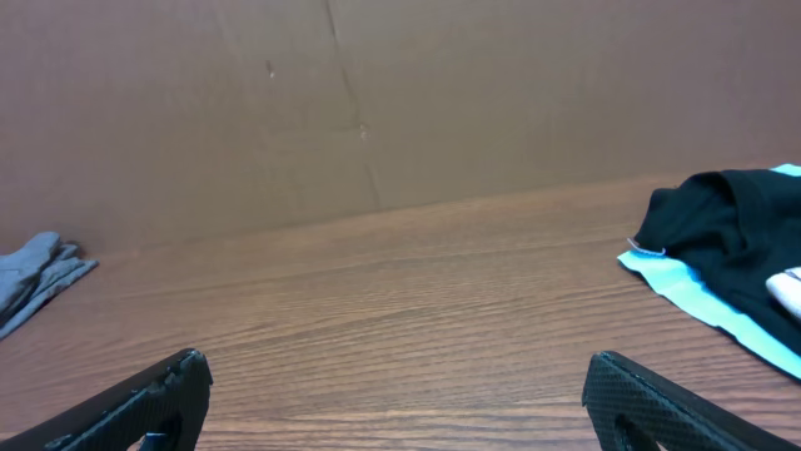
Relative to my fingers, the black garment located at x=721, y=221 is on my right.
Ignoring sideways offset, the black garment located at x=721, y=221 is ahead of the fingertips along the tool axis by 0.254 m.
